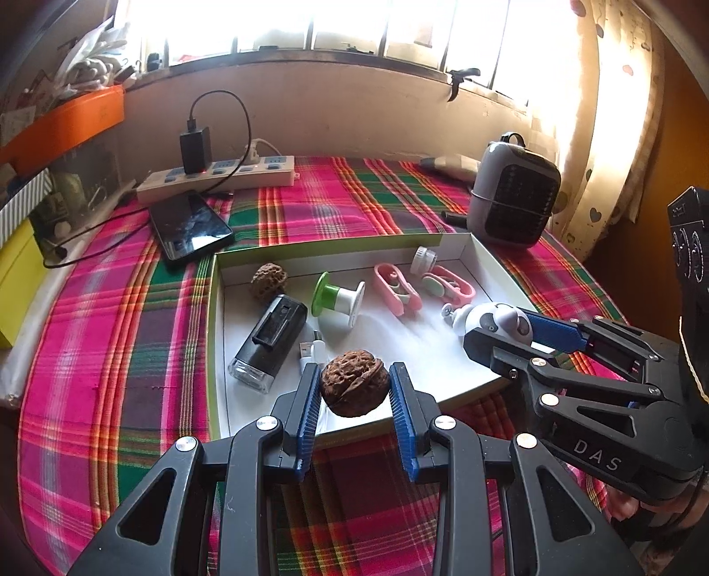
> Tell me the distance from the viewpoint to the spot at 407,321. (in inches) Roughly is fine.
8 inches
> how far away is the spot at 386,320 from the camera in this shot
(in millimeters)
210 millimeters
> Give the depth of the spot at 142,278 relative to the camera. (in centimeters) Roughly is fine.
21 centimeters
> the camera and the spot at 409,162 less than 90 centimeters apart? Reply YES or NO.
YES
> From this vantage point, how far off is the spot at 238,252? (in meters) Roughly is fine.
0.19 meters
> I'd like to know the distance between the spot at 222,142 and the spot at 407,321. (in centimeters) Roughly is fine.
48 centimeters
